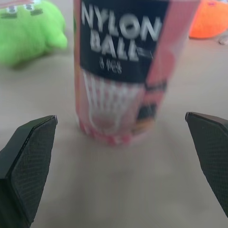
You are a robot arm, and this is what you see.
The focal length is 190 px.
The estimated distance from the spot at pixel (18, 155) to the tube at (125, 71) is six centimetres.
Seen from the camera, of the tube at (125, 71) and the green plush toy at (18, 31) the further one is the green plush toy.
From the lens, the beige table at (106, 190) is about eleven centimetres away.
